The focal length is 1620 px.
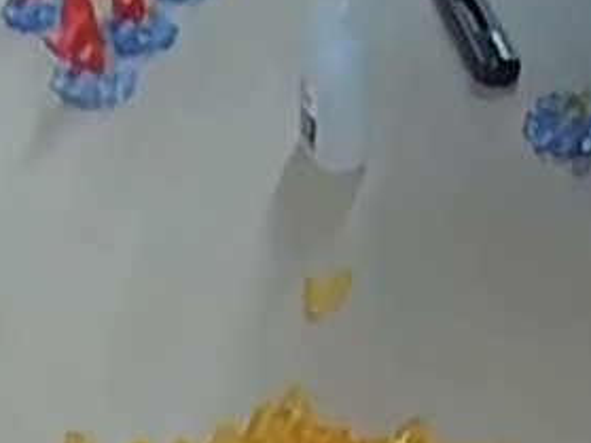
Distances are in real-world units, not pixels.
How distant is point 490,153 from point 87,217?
157mm

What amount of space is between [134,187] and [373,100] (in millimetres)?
103

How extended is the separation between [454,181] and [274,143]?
66 millimetres

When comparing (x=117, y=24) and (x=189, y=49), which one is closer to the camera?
(x=189, y=49)

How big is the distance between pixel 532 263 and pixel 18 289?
0.203 meters

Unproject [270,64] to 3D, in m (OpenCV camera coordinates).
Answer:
(-0.009, -0.055, 0.567)

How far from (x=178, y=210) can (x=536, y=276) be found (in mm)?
138

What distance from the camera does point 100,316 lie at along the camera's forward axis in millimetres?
631

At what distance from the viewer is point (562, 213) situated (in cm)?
56.4

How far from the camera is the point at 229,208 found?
0.603 m

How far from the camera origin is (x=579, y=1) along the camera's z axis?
0.688 metres

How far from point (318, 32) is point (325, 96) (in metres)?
0.023

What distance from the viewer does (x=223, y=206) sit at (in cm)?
60.3

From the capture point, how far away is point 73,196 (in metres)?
0.620

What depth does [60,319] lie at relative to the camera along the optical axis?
634 mm

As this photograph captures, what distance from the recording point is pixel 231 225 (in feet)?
1.983

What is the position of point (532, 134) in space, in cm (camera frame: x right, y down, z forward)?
(8.7, -3.2, 59.1)

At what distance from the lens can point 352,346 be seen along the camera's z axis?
0.600 meters

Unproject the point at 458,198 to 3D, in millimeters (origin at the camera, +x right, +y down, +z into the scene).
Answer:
(58, -8, 570)
